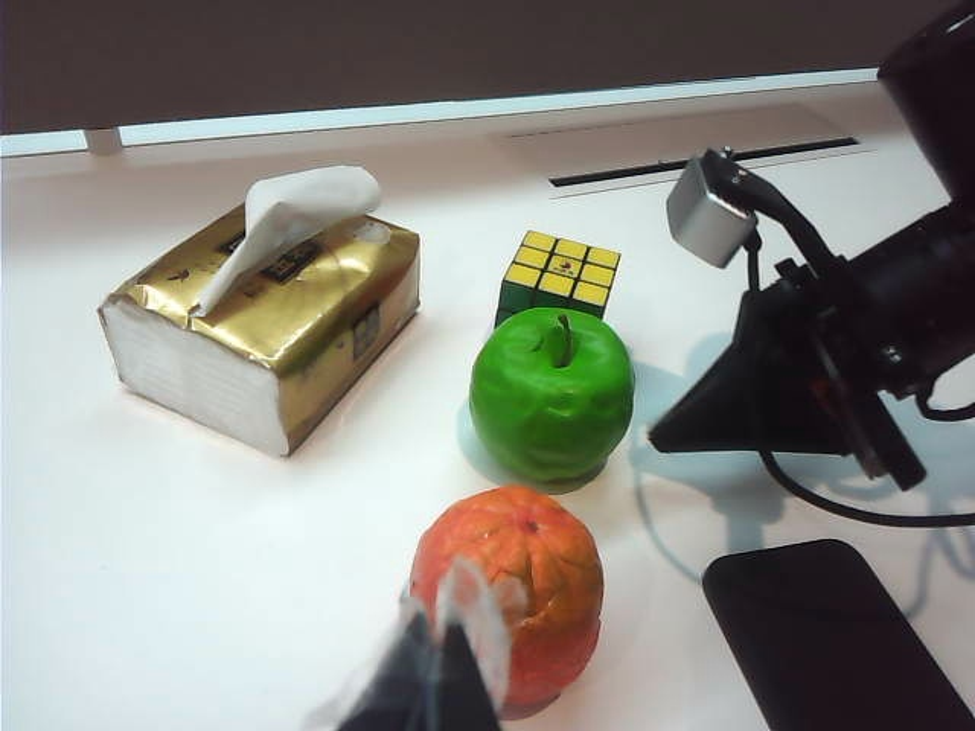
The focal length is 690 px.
How much does the wrist need to advance for the fingertips to be even with the wrinkly orange-red orange seen at (511, 585)? (Unit: meters) Answer: approximately 0.097m
Along the direction of approach, how far does the glossy green apple seen at (553, 393) lie ahead of the tips? (Unit: meters) Answer: approximately 0.189m
Determine whether the gold tissue pack seen at (267, 326) is positioned to the right of the gripper in the frame. True or false? Answer: false
Measure the sideways offset of the glossy green apple seen at (553, 393) from the jaws. (Unit: meters) Answer: right 0.030m
Compute the distance along the gripper's forward axis from the finger tips to the gold tissue pack seen at (267, 326). (Unit: meters) Answer: approximately 0.217m
How far left/right must the TCP travel to sit in line with the wrinkly orange-red orange seen at (511, 585)? (Unit: meters) Answer: right 0.012m
